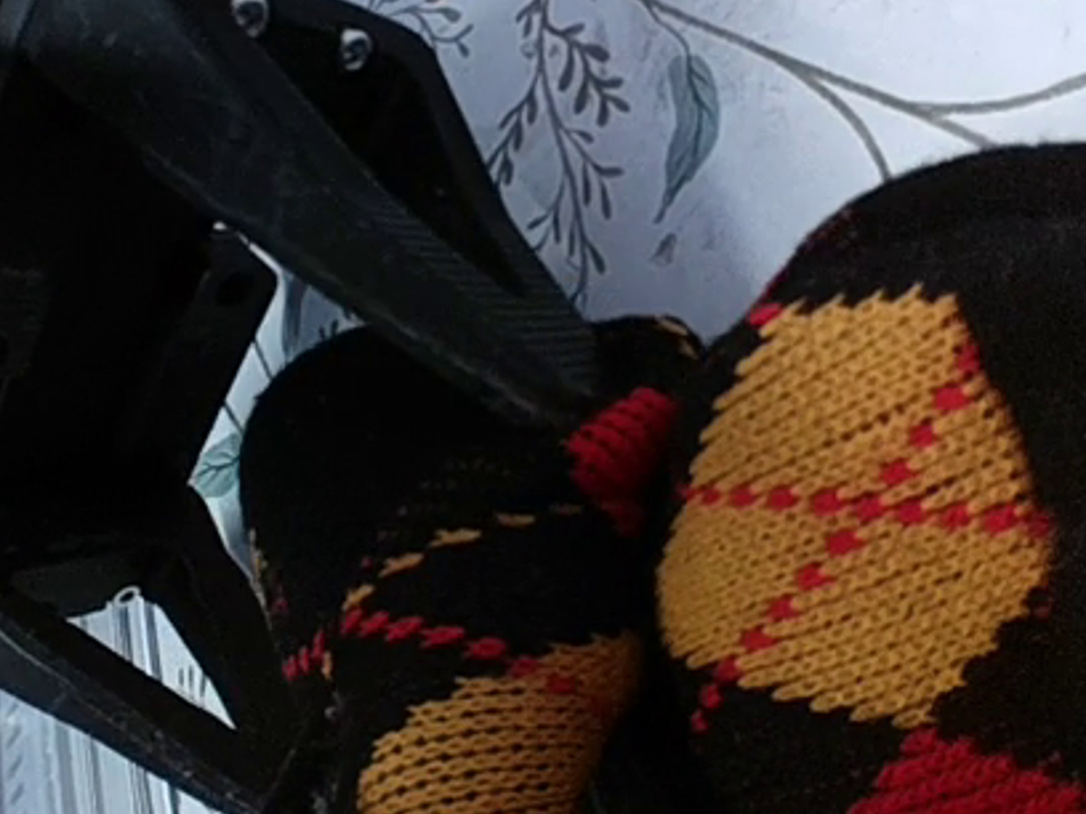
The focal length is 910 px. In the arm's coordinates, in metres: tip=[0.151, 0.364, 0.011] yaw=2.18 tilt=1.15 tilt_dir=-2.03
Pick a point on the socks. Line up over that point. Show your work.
Socks: at (879, 496)
Spot straight below the gripper: (469, 739)
Offset right in the picture ≈ 0.053 m
Offset up in the picture ≈ 0.015 m
Picture right, in the arm's axes = (cos(yaw), sin(yaw)) = (cos(2.18), sin(2.18)) = (-0.572, 0.820)
Picture up, in the arm's axes = (-sin(yaw), cos(yaw)) = (-0.820, -0.572)
Move = offset right · picture right + offset up · picture up = 0.053 · (-0.572, 0.820) + 0.015 · (-0.820, -0.572) = (-0.043, 0.035) m
Target = tip + move = (0.151, 0.364) + (-0.043, 0.035) = (0.108, 0.399) m
Length of the move = √((-0.043)² + 0.035²) = 0.055 m
Lined up already (within 0.02 m)? 0.055 ≥ 0.02, so no
